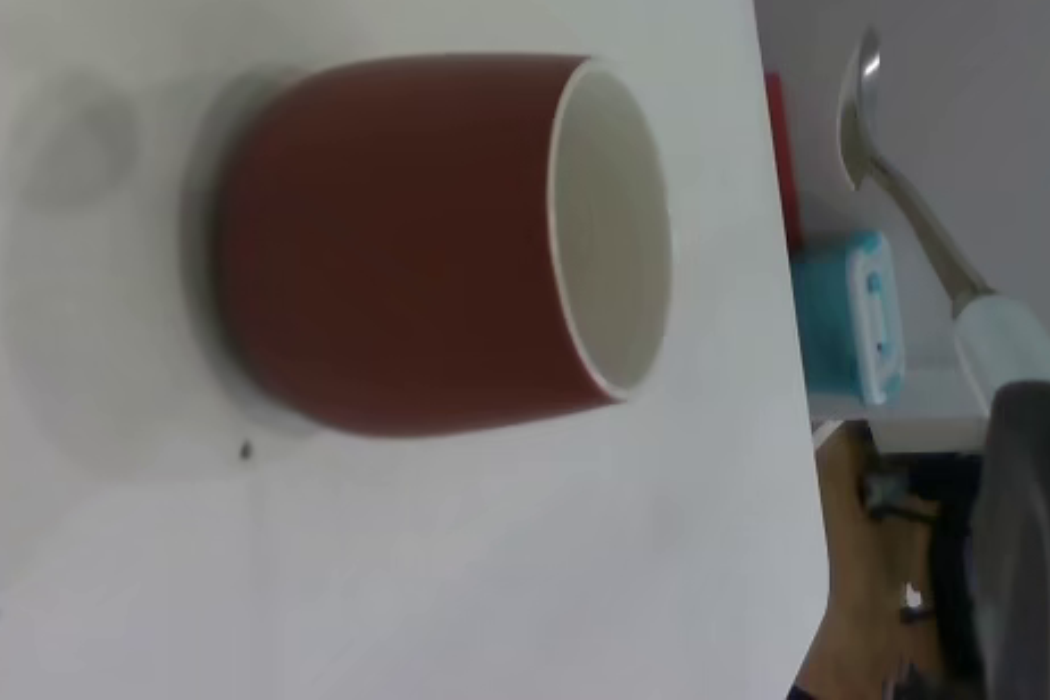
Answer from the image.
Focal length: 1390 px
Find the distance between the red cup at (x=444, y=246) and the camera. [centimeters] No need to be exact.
30 centimeters.
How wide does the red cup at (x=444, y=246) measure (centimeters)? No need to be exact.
12 centimeters.
